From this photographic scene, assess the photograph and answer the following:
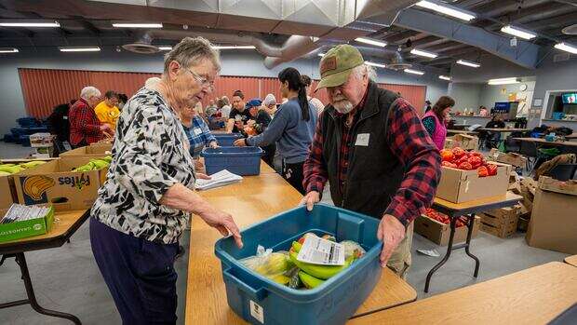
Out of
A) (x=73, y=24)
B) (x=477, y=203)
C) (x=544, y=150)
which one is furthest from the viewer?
(x=73, y=24)

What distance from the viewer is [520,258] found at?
9.77 ft

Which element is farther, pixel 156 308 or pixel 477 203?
pixel 477 203

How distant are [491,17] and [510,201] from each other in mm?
7217

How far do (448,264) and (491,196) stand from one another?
86 cm

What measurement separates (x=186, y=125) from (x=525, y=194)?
408 centimetres

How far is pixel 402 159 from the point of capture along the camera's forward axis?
1.16m

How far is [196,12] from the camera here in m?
4.90

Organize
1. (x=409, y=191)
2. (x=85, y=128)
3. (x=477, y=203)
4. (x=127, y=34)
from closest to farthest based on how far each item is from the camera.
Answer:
1. (x=409, y=191)
2. (x=477, y=203)
3. (x=85, y=128)
4. (x=127, y=34)

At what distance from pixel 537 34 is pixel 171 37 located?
373 inches

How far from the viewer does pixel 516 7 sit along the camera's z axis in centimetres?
655

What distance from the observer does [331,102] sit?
1304mm

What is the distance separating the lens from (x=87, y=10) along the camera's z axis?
4.75m

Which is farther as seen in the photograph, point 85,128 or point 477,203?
point 85,128

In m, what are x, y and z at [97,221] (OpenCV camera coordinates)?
(-0.73, 0.22, 1.07)

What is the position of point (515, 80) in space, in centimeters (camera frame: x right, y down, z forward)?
(964, -348, 1193)

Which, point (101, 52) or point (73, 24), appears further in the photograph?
point (101, 52)

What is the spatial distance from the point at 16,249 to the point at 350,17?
17.9 ft

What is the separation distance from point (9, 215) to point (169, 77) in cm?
120

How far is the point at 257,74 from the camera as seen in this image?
12156mm

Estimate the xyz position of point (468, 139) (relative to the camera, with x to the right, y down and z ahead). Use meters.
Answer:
(4.17, -0.54, 6.50)

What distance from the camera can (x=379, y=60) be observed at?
44.1ft

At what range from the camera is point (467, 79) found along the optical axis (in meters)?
13.4
